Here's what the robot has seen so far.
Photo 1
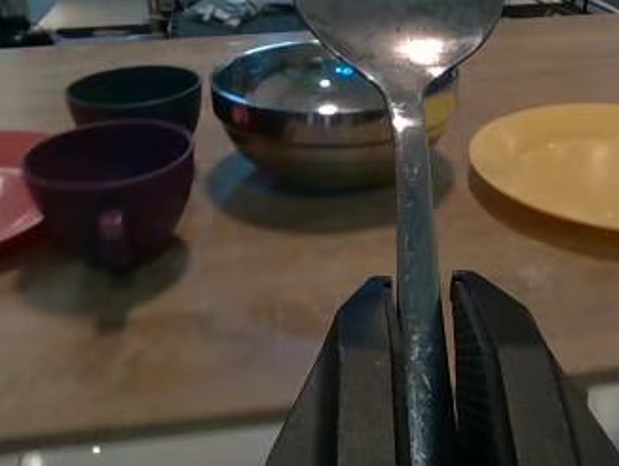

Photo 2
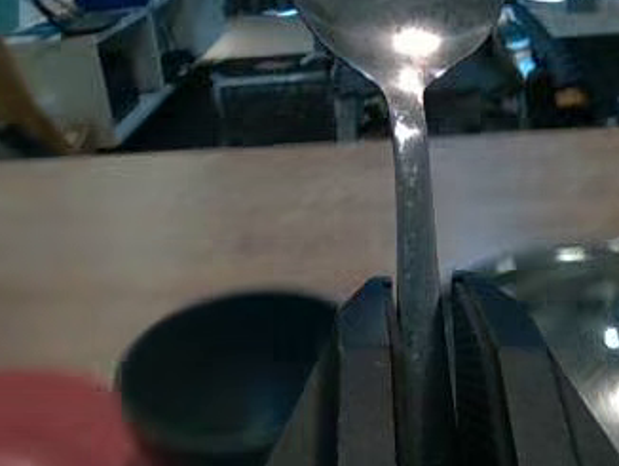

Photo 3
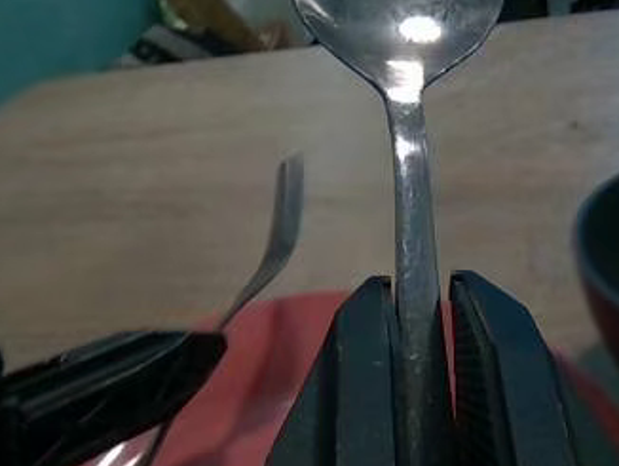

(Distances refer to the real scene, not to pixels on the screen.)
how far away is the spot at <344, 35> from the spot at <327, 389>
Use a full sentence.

The distance of the spot at <327, 389> from the spot at <344, 35> is about 79 mm.

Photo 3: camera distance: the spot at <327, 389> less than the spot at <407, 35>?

yes

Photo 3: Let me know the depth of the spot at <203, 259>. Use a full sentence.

Seen from the camera, the spot at <203, 259> lies at a depth of 415 mm.

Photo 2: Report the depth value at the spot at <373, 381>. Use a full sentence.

Looking through the camera, the spot at <373, 381> is about 78 mm away.

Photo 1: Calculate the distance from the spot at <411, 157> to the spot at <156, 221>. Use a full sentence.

The vector from the spot at <411, 157> to the spot at <156, 221> has a length of 281 mm.

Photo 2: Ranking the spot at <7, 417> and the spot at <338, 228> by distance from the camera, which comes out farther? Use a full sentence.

Comparing how far the spot at <7, 417> and the spot at <338, 228> are from the camera, the farther is the spot at <338, 228>.

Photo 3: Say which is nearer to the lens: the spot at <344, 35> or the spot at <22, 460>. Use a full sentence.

Looking at the spot at <344, 35> and the spot at <22, 460>, what sits nearer the lens is the spot at <344, 35>.

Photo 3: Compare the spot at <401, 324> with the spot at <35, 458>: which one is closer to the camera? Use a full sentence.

Between the spot at <401, 324> and the spot at <35, 458>, the one more in the foreground is the spot at <401, 324>.

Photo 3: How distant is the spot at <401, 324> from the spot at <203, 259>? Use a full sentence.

distance from the spot at <203, 259> to the spot at <401, 324> is roughly 325 mm

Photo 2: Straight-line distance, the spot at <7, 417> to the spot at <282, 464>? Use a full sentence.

The straight-line distance between the spot at <7, 417> and the spot at <282, 464> is 298 mm.

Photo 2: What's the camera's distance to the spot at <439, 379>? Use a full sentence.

The spot at <439, 379> has a depth from the camera of 92 mm.

